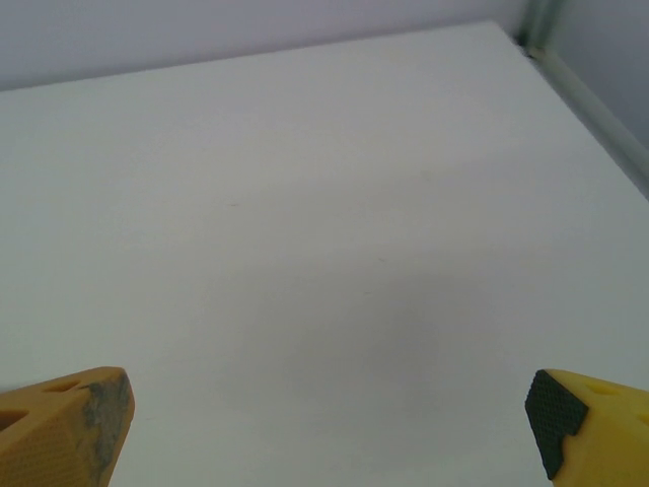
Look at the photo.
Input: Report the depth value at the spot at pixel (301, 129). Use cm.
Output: 37.2
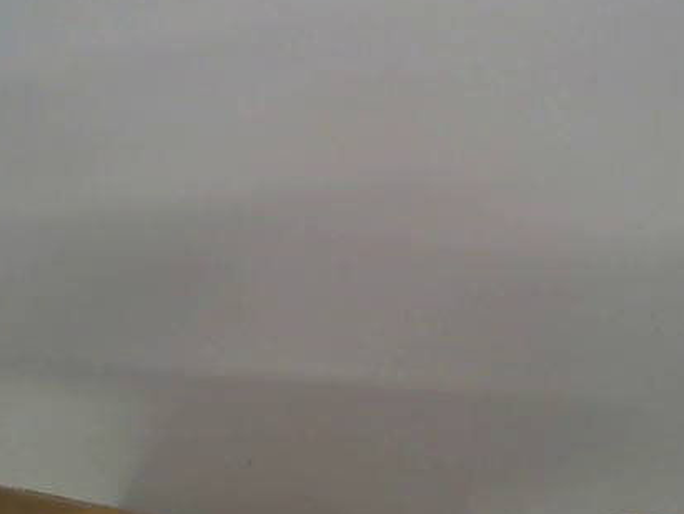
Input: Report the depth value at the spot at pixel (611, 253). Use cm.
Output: 25.5
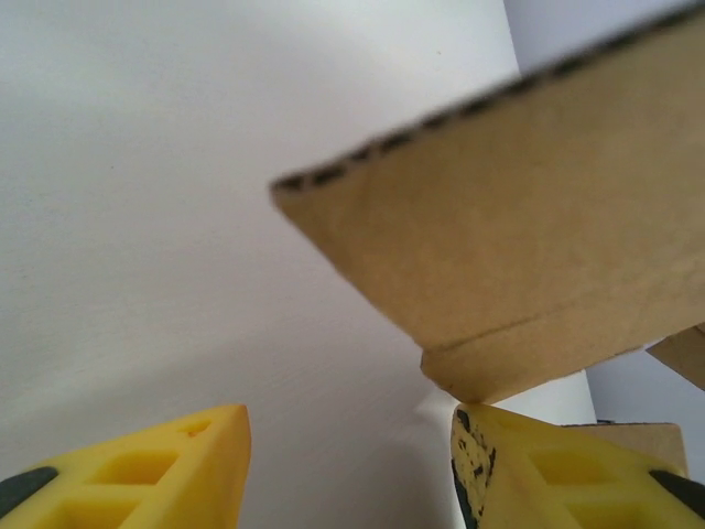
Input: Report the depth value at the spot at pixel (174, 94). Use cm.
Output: 14.7
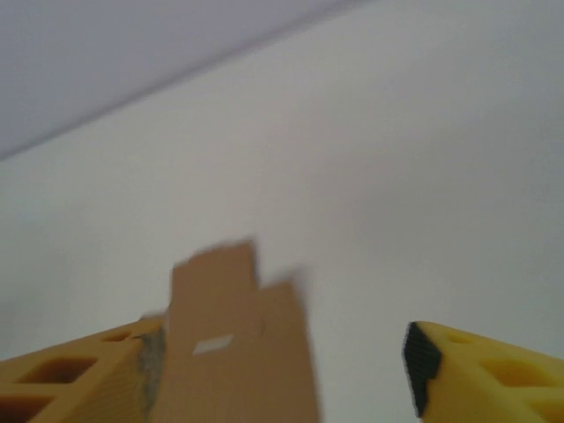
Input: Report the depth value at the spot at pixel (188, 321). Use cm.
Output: 31.7
